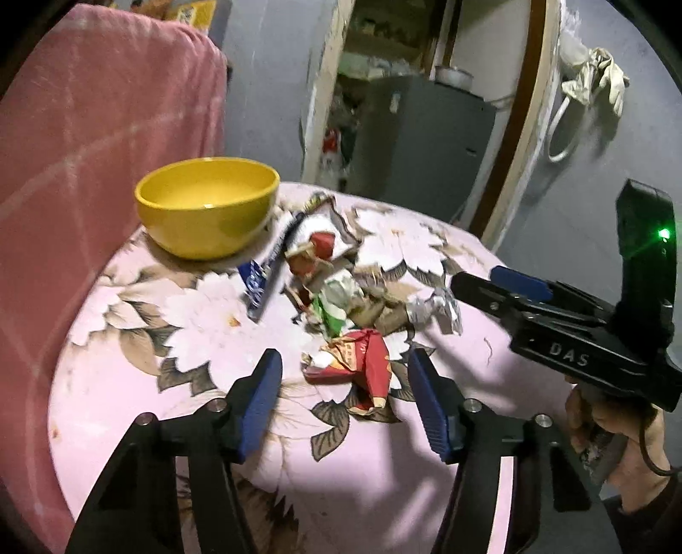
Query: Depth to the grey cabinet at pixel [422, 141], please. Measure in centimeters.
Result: The depth is 92.9 cm.
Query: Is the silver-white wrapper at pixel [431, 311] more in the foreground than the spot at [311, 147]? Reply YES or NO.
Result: YES.
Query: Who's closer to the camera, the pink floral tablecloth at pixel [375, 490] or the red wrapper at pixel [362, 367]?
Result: The pink floral tablecloth sits closer.
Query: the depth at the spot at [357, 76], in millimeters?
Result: 1333 mm from the camera.
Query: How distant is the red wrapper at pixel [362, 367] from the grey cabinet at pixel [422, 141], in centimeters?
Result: That's roughly 107.4 cm.
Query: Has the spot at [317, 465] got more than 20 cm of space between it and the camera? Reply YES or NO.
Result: NO.
